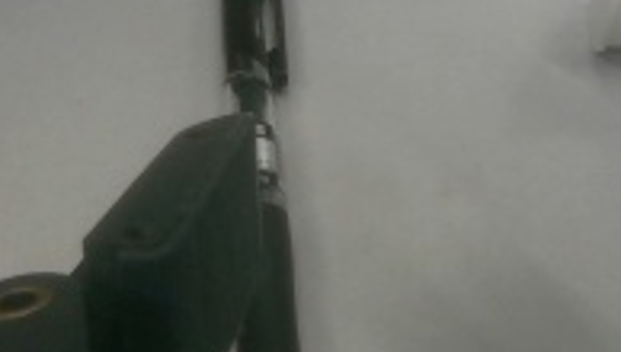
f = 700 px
<question>the surface at (x=62, y=24) or the surface at (x=465, y=107) nearer to camera</question>
<answer>The surface at (x=465, y=107).</answer>
<question>How far is the surface at (x=462, y=321) from where the picture was taken? A rough figure will do.</question>
<answer>About 129 millimeters.</answer>
<question>Distance of the surface at (x=536, y=65) from the lens? A rough figure will do.</question>
<answer>About 158 millimeters.</answer>
<question>I'm trying to tell which is farther from the camera, the surface at (x=270, y=337) or the surface at (x=420, y=200).</question>
<answer>The surface at (x=420, y=200).</answer>
<question>Measure the straight-line distance from the surface at (x=420, y=200) to the surface at (x=62, y=24). A rough figure will do.</question>
<answer>About 112 millimeters.</answer>
<question>Camera distance of the surface at (x=324, y=232)? A rough figure will do.</question>
<answer>About 144 millimeters.</answer>
